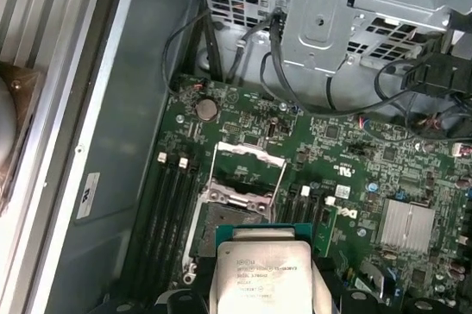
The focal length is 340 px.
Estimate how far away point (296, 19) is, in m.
0.256
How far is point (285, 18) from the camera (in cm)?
27.5
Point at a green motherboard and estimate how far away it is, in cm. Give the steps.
Position in the image: (382, 203)
Edge pixels: (158, 159), (460, 229)
Apparent size = √((460 - 158)² + (229 - 159)²) = 310 px
True size ≈ 29.1 cm
Distance from the camera = focal length × true size / apparent size = 340 × 29.1 / 310 = 31.9 cm
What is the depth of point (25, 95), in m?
0.353
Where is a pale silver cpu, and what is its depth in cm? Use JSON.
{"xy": [263, 277], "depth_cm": 15.4}
